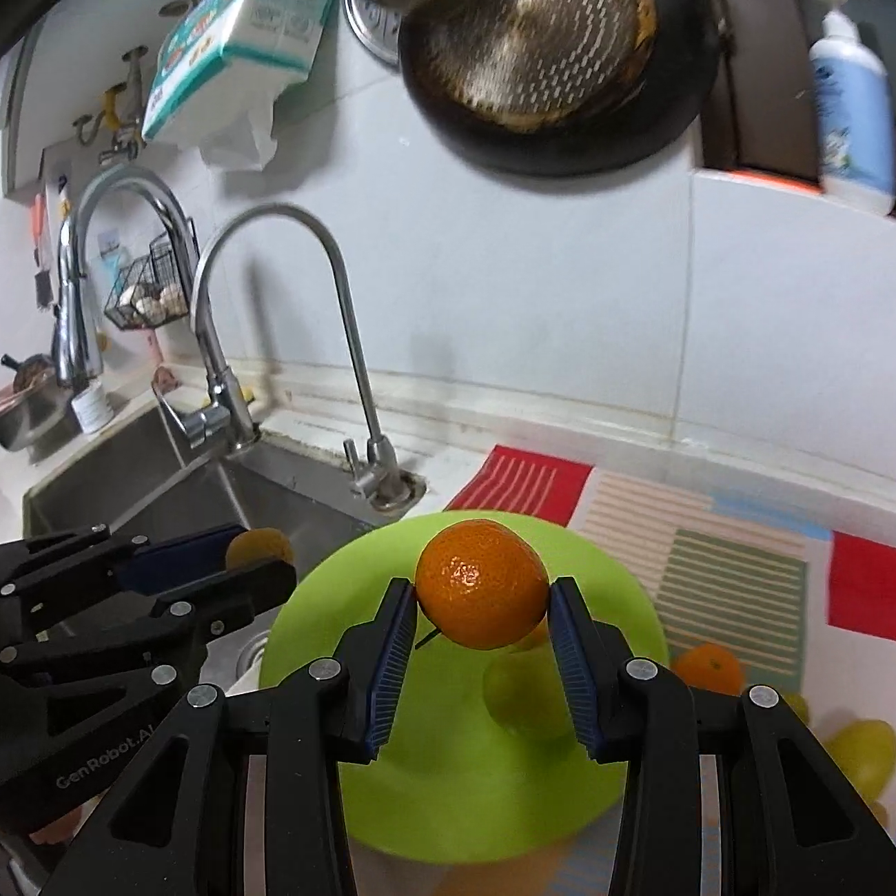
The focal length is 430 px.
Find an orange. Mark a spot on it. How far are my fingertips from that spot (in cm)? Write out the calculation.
Where the fingertips would meet: pixel (485, 591), depth ~ 12.9 cm
Orange: pixel (481, 583), depth ~ 10.5 cm
Ahead = object depth - fingertip depth = 10.5 - 12.9 = -2.4 cm
Right of the fingertips ~ -0.1 cm
Down from the fingertips ~ -0.9 cm
Distance = sqrt(ahead**2 + right**2 + down**2) = sqrt((-2.4)**2 + (-0.1)**2 + (-0.9)**2) = 2.6 cm
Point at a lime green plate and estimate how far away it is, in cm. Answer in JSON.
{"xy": [454, 788], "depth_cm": 15.6}
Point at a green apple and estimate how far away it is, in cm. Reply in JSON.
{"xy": [523, 692], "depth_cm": 16.1}
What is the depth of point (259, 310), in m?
0.488
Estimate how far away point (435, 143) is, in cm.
26.1
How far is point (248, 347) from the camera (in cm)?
54.8
